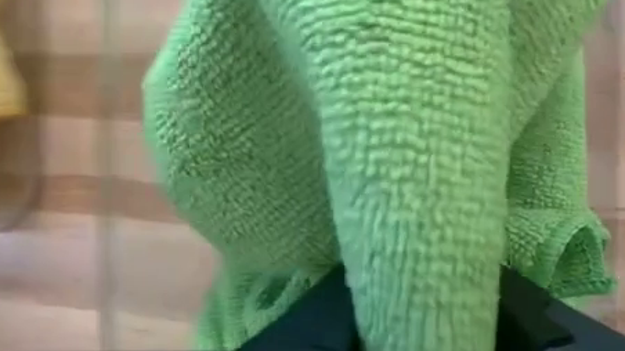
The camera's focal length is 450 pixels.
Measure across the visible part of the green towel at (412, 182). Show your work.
Physical size ≈ 10.1 cm
Edges: (165, 182), (585, 182)
Size in pixels = 585 − 165 = 420 px
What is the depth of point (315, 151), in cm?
8.8
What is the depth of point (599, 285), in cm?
12.3
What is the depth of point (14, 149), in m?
0.208
